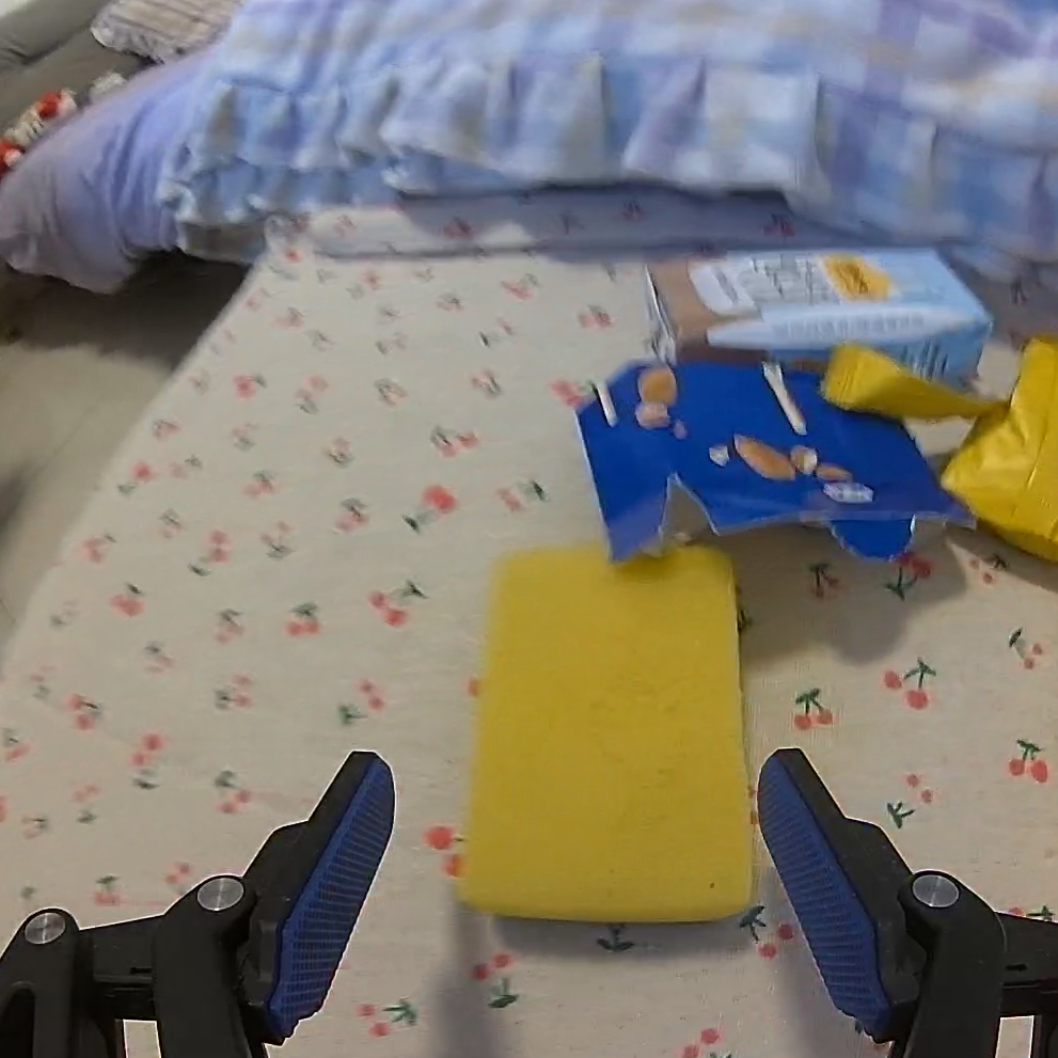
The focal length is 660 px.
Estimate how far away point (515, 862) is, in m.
0.126
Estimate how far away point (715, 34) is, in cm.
18.5
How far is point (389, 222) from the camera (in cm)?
29.0
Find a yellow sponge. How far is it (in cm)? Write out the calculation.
Position in the image: (612, 808)
Edge pixels: (477, 733), (742, 733)
Apparent span = 742 - 477 = 265 px
True span ≈ 5.7 cm
Distance = focal length · true span / apparent span = 660 · 5.7 / 265 = 14.2 cm
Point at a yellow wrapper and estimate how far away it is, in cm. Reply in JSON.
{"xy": [1044, 466], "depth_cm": 17.1}
